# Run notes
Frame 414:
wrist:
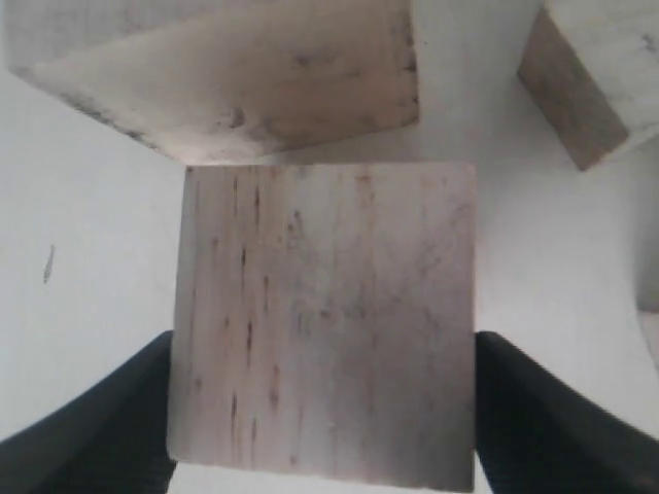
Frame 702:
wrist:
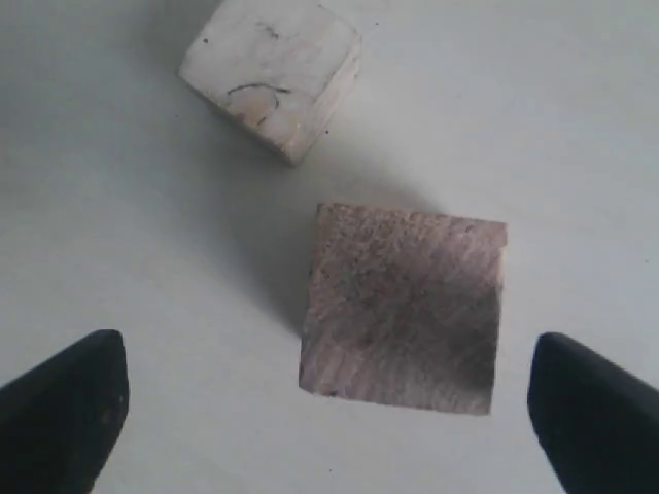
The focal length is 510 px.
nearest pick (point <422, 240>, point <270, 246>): point <422, 240>
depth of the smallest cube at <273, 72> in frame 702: 5.7 inches
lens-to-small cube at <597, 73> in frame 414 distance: 4.4 inches
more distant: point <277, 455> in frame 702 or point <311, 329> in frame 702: point <277, 455> in frame 702
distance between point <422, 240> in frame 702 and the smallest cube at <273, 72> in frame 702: 2.5 inches
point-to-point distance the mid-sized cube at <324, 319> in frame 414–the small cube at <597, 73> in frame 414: 3.1 inches
